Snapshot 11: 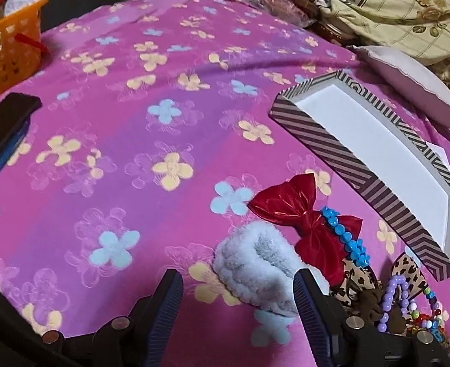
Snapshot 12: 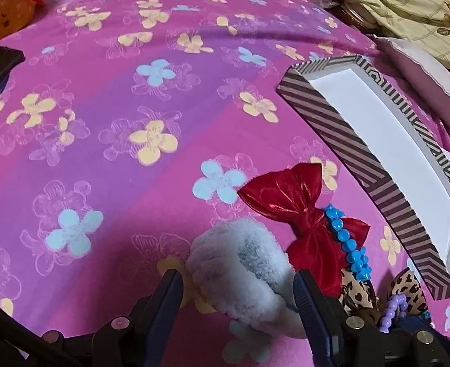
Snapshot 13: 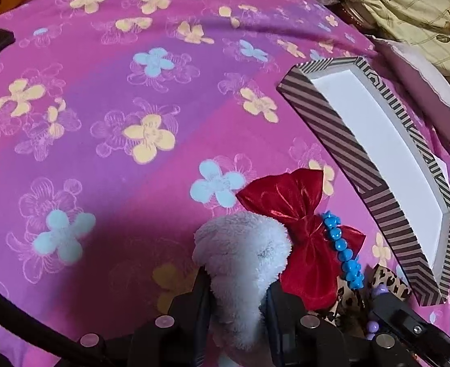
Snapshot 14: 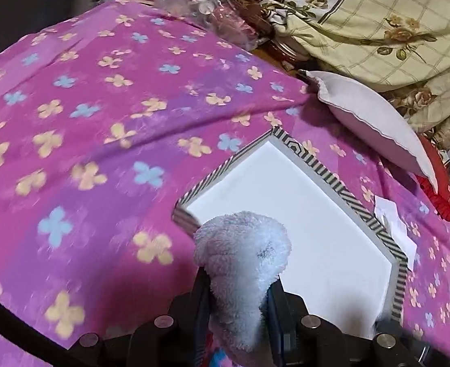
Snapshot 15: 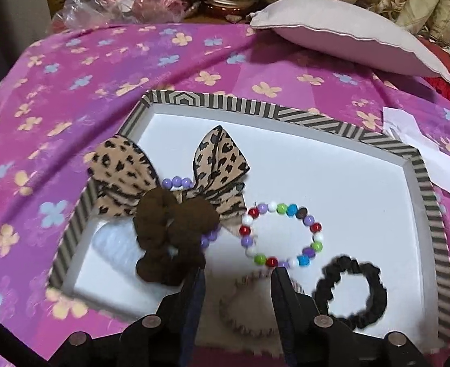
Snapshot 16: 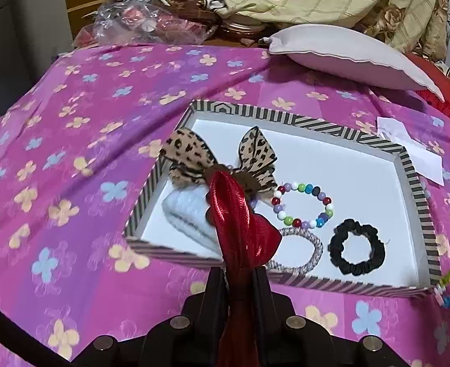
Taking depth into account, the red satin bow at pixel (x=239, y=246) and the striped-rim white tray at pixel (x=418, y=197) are 28.7 cm apart.
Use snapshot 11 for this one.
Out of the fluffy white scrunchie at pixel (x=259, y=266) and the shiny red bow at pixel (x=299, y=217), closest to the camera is the fluffy white scrunchie.
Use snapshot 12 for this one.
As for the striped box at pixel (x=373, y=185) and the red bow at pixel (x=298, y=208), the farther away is the striped box.
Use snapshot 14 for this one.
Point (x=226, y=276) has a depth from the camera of 9.0 cm.
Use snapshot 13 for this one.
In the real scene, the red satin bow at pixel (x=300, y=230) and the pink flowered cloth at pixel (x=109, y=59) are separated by 21.7 cm, point to point.
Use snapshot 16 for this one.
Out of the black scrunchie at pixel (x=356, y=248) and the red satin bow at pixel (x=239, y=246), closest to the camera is the red satin bow.
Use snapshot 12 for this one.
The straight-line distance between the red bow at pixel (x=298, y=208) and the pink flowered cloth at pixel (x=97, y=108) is 18.4 cm.
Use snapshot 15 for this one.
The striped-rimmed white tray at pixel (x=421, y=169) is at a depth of 22.2 cm.
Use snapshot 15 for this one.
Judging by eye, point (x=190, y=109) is 27.8 cm from the camera.
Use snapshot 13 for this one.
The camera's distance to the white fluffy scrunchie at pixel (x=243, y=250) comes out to 9.2 cm.
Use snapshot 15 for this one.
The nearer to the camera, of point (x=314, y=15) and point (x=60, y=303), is point (x=60, y=303).
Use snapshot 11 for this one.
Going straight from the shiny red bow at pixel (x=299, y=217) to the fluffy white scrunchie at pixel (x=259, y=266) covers 8.2 cm.
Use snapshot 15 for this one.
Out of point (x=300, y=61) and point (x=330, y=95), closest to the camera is point (x=330, y=95).
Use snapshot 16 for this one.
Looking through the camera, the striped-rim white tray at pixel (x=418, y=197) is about 25.9 cm away.
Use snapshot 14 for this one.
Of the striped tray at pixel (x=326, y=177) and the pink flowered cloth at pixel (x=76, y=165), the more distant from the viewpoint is the striped tray.
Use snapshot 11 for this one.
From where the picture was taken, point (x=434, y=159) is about 34.4 cm away.
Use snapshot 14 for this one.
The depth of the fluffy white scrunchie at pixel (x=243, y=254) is 9.1 cm.
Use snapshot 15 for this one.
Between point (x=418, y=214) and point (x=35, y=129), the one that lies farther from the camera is point (x=35, y=129).
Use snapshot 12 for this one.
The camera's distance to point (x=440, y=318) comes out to 19.3 cm.
